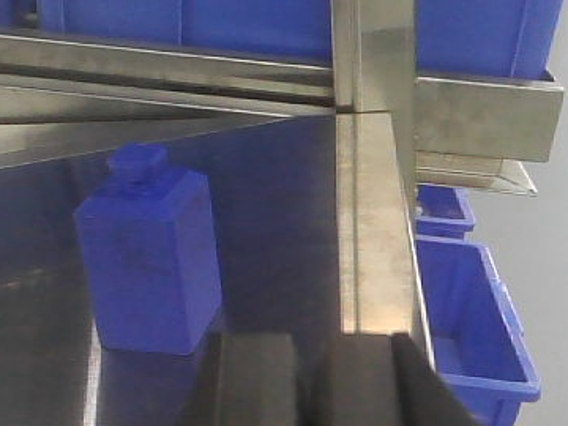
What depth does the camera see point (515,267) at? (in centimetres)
I'd say 174.6cm.
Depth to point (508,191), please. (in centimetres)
Somewhere near 69.0cm.
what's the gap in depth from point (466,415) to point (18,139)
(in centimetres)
49.5cm behind.
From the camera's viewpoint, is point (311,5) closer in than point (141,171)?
no
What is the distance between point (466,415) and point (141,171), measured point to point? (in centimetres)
Around 24.7cm, point to point.
